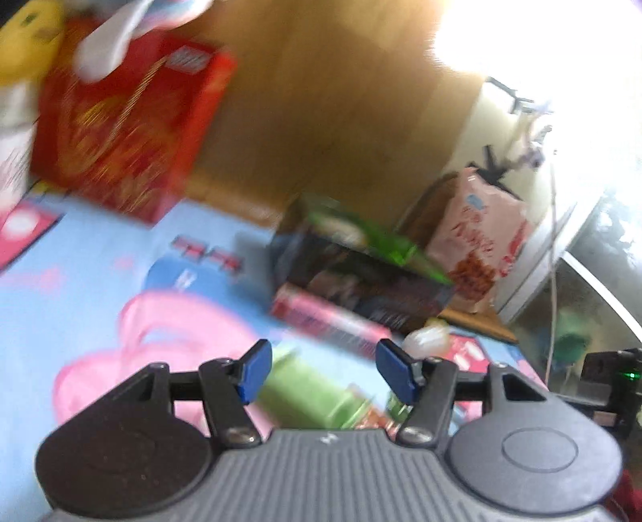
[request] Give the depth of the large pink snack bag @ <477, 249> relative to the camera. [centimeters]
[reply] 47.6
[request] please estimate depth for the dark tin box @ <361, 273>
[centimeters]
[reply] 28.6
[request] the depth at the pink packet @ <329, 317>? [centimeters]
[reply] 26.6
